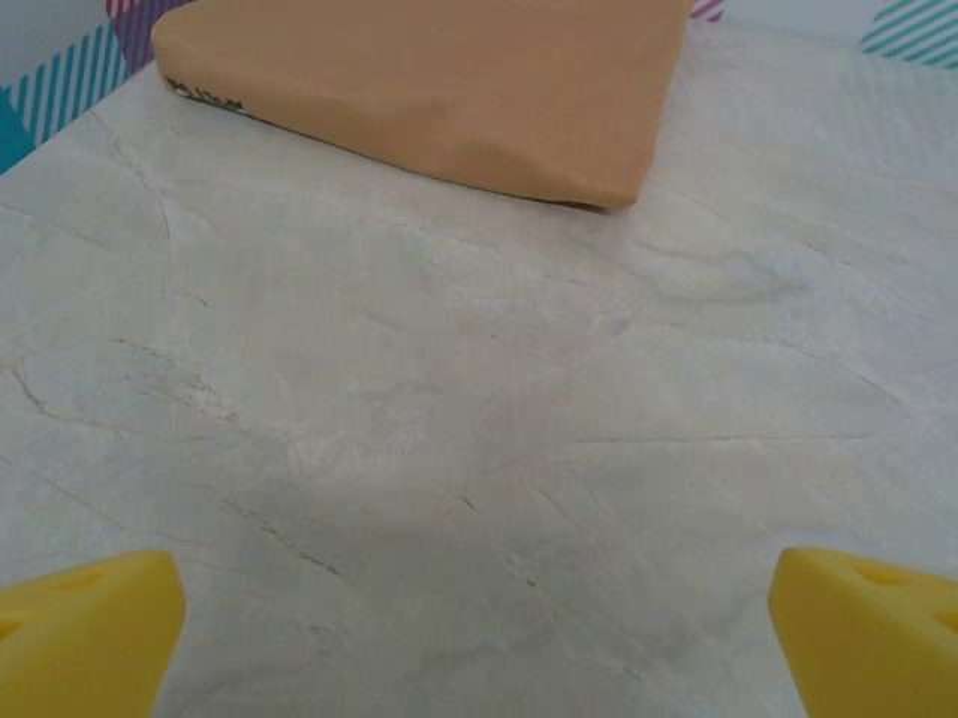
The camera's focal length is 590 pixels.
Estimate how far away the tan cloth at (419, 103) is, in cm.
27.3
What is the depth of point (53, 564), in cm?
14.9
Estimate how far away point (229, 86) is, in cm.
25.7
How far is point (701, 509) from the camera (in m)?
0.173
